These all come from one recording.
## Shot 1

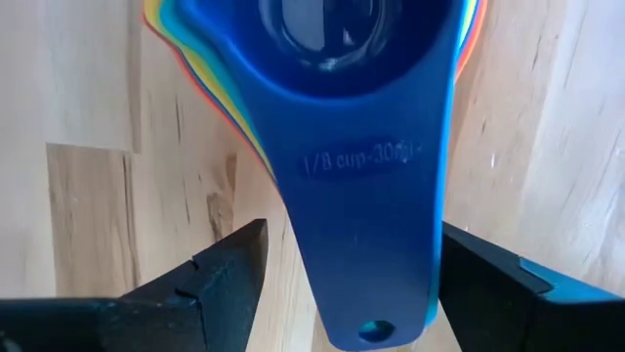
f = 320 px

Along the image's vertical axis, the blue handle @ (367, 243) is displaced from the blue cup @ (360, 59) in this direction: down.
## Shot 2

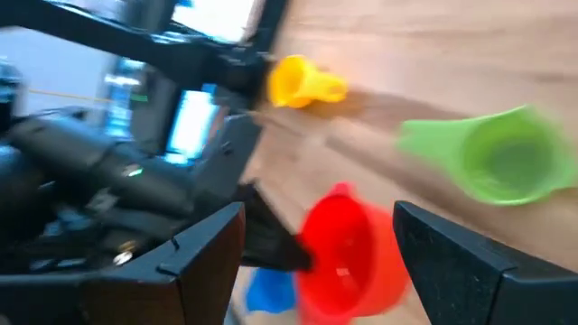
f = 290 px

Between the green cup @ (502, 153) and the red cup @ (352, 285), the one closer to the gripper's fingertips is the red cup.
